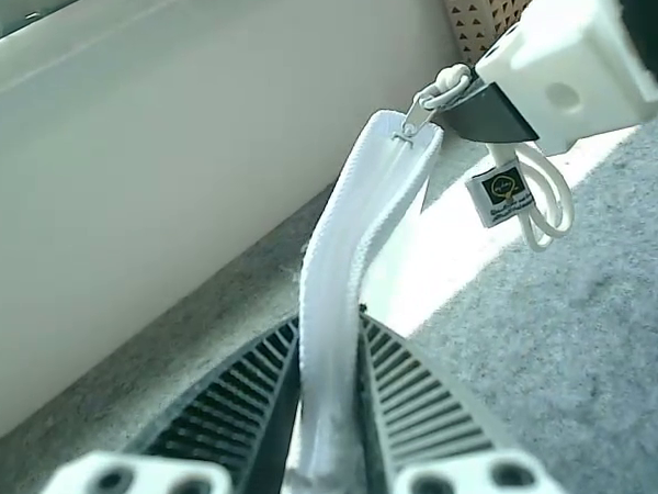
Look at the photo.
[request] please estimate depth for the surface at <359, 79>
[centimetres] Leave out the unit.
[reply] 52.6
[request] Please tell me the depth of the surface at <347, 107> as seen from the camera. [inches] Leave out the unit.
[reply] 20.8
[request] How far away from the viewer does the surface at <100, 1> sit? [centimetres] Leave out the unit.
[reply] 37.4
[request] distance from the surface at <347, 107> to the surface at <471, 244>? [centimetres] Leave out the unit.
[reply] 21.1
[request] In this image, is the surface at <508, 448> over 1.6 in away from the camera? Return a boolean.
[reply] true
